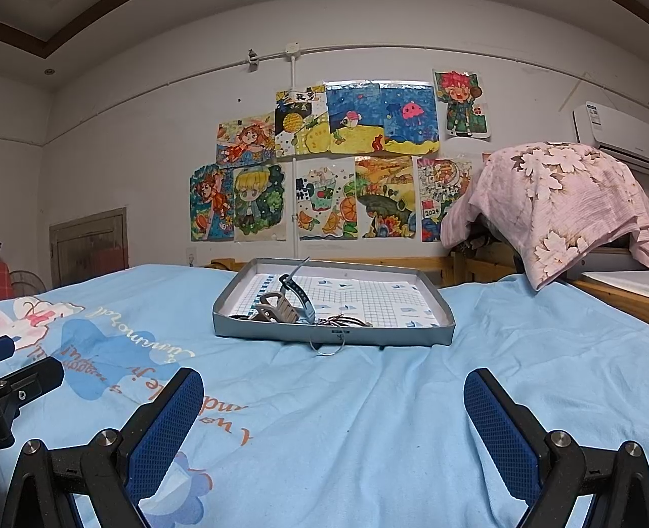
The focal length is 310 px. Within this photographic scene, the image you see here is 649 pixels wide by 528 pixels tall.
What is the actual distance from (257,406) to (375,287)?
392mm

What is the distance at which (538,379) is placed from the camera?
20.9 cm

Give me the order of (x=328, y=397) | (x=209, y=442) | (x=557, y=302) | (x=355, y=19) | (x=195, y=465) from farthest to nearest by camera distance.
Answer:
(x=355, y=19)
(x=557, y=302)
(x=328, y=397)
(x=209, y=442)
(x=195, y=465)

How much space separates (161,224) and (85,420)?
150.8 centimetres

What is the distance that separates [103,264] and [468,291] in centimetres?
194.5

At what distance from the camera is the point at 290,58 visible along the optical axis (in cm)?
132.0

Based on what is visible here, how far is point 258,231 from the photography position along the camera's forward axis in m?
1.409

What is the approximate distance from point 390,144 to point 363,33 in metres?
0.649

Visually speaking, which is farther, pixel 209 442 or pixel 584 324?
pixel 584 324

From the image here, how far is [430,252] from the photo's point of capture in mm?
1308

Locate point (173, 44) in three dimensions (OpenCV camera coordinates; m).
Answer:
(-0.937, -1.379, 1.404)

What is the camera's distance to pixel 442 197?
127.9 centimetres

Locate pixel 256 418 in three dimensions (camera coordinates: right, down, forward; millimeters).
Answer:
(-57, 126, 230)

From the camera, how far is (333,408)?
25.1 cm

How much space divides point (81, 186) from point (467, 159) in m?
2.302

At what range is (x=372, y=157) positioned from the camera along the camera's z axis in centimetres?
130.8

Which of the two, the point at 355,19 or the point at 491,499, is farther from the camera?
the point at 355,19

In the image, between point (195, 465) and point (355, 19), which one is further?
point (355, 19)

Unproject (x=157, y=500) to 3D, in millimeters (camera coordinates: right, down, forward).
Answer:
(-91, 124, 112)

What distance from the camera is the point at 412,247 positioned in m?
1.318

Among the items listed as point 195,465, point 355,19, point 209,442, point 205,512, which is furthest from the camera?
point 355,19

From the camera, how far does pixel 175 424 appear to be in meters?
0.079

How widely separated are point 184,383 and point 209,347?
31.9 centimetres
